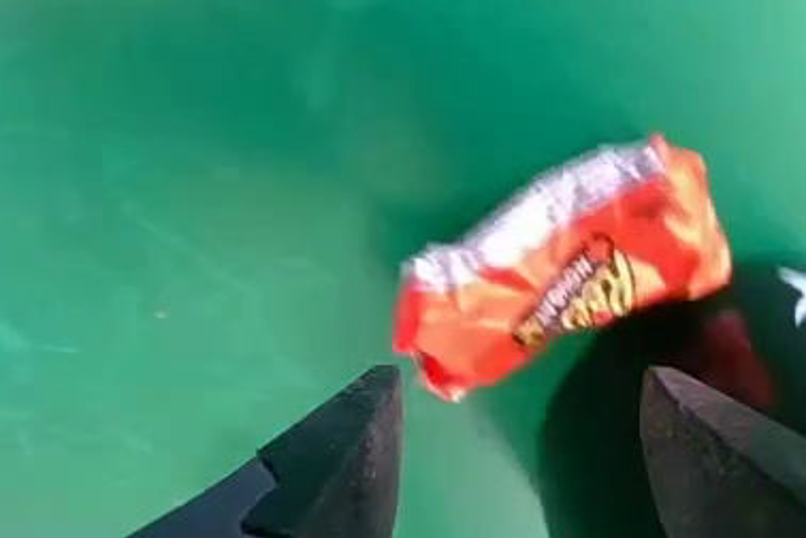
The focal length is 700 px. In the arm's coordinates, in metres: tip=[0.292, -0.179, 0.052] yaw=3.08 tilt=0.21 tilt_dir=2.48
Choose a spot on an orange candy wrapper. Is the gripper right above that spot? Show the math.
Orange candy wrapper: at (602, 246)
Where the gripper would land: (498, 310)
Offset right in the image ≈ 0.024 m
Offset up in the image ≈ 0.007 m
Image right, in the arm's axes = (cos(yaw), sin(yaw)) = (cos(3.08), sin(3.08)) = (-0.998, 0.062)
Image up, in the arm's axes = (-sin(yaw), cos(yaw)) = (-0.062, -0.998)
Move = offset right * image right + offset up * image up = 0.024 * (-0.998, 0.062) + 0.007 * (-0.062, -0.998) = (-0.024, -0.005) m
New position = tip + move = (0.292, -0.179) + (-0.024, -0.005) = (0.268, -0.184) m
Length of the move = sqrt((-0.024)^2 + (-0.005)^2) = 0.025 m
Lined up (within 0.02 m)? 0.025 >= 0.02, so no
